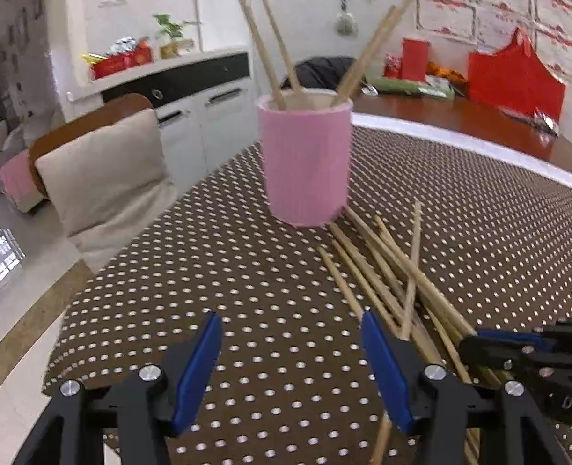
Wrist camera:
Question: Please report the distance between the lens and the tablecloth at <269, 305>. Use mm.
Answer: 198

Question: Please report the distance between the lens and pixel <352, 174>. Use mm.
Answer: 342

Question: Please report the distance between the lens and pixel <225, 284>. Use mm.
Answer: 215

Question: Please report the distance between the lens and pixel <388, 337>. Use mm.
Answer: 92

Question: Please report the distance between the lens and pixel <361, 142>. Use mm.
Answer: 427

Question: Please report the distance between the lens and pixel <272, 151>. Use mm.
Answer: 230

